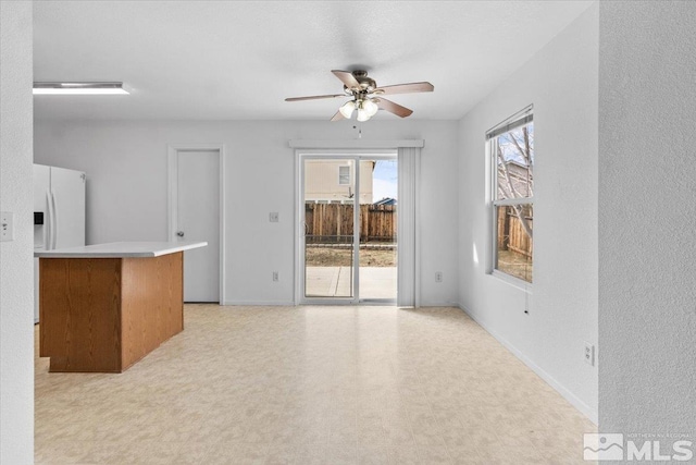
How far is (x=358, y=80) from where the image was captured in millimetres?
3477

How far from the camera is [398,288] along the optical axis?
211 inches

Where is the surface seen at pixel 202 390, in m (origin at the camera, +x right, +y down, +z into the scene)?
(-0.96, 1.04, 2.76)

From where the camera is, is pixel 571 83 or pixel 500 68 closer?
pixel 571 83

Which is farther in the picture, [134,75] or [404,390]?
[134,75]

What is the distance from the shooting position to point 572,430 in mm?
2246

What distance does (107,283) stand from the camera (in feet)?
10.0

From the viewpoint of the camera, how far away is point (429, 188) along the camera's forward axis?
5359mm

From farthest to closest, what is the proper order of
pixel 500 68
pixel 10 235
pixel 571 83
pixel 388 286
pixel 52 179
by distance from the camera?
1. pixel 388 286
2. pixel 52 179
3. pixel 500 68
4. pixel 571 83
5. pixel 10 235

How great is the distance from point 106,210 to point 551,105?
17.2 feet

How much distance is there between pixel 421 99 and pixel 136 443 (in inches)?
151

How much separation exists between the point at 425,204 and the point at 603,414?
434cm

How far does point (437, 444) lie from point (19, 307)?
193 centimetres

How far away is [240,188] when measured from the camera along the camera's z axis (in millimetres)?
5387

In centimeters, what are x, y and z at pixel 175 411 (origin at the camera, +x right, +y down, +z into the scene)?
(-101, 105, 246)

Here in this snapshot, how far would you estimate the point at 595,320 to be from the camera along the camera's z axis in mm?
2367

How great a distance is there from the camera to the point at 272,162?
538cm

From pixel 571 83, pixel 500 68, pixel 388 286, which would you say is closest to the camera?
pixel 571 83

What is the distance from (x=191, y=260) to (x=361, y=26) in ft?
12.8

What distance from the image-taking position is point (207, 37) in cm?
293

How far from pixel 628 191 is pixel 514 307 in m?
2.75

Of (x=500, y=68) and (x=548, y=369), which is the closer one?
(x=548, y=369)

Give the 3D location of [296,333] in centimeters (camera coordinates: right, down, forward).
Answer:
(-51, 100, 412)
